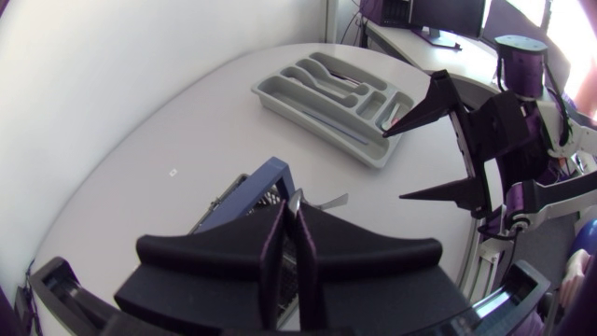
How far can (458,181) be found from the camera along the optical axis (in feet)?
0.492

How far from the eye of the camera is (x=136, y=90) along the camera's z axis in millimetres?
491

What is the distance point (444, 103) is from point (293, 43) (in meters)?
0.993

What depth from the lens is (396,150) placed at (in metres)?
0.434

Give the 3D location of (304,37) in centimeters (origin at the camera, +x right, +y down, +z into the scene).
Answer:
(8.3, -63.8, 105.6)

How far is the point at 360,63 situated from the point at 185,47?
60.4 cm

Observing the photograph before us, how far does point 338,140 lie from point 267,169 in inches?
10.48

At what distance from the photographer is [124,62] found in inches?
16.32

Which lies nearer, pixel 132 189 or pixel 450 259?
pixel 450 259

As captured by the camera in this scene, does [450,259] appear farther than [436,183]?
No

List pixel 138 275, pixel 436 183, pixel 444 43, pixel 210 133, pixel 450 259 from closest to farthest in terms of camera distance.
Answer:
1. pixel 138 275
2. pixel 450 259
3. pixel 436 183
4. pixel 210 133
5. pixel 444 43

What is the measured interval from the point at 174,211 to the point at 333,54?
72.1 cm

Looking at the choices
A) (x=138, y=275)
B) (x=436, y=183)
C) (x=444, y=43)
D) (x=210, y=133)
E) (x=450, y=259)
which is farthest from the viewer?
(x=444, y=43)

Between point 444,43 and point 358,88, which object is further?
point 444,43

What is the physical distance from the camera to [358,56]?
71.7cm

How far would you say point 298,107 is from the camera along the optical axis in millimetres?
531

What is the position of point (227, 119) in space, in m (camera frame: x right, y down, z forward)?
(-0.159, -0.083, 0.519)

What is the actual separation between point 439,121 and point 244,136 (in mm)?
534

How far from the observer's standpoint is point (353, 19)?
1176 millimetres

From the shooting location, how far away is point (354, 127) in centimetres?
46.2

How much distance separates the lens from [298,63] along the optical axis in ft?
1.901

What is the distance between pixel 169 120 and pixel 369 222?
567 mm

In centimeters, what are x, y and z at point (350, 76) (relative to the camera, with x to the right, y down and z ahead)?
(18.3, -23.0, 59.1)
